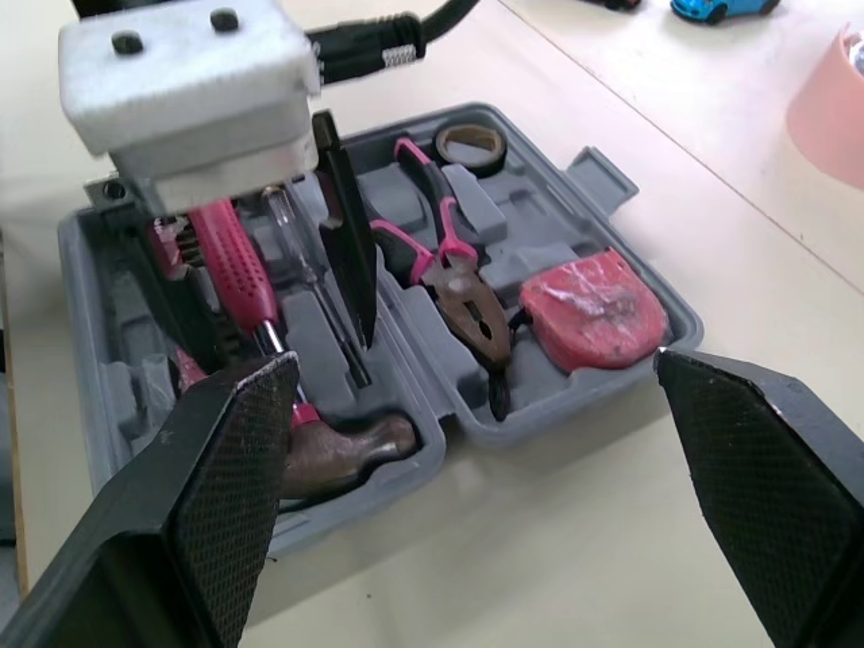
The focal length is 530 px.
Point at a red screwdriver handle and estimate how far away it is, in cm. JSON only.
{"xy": [240, 284], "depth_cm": 23.8}
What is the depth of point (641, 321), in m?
0.226
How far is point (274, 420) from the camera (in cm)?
8.9
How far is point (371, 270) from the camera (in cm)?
20.2
